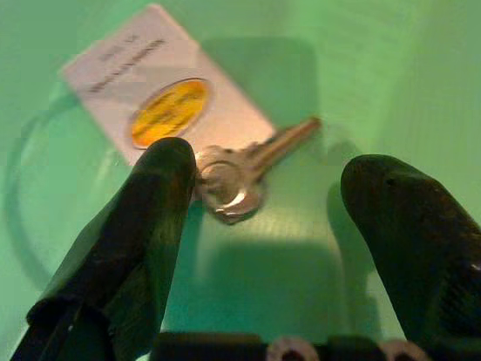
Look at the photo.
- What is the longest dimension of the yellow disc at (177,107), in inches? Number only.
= 1.3
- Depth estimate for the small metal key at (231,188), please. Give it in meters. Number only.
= 0.111
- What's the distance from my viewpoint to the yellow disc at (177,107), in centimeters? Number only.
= 12.8
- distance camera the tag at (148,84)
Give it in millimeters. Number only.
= 134
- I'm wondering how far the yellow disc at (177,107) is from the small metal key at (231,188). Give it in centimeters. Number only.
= 3.8
